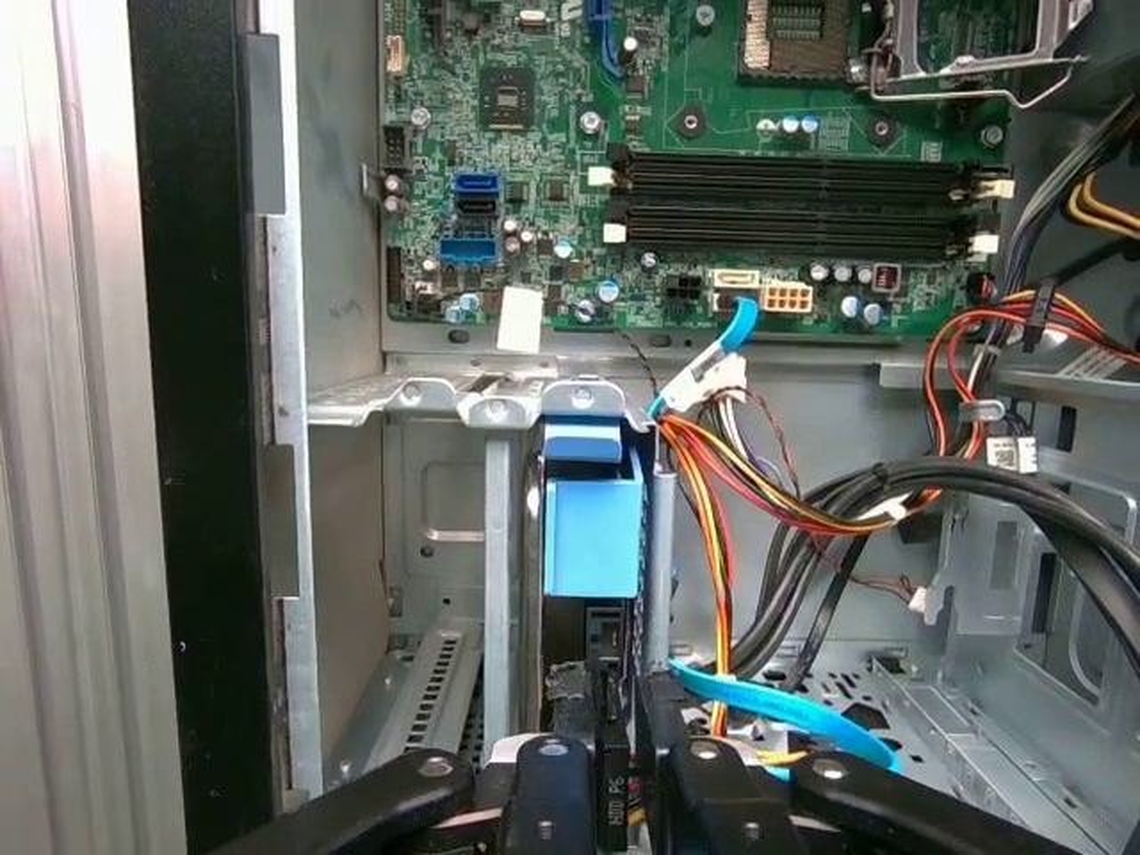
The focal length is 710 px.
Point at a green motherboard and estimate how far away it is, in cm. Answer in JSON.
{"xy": [643, 161], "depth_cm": 27.1}
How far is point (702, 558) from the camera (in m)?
0.31
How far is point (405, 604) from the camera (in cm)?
31.8
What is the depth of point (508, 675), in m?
0.17
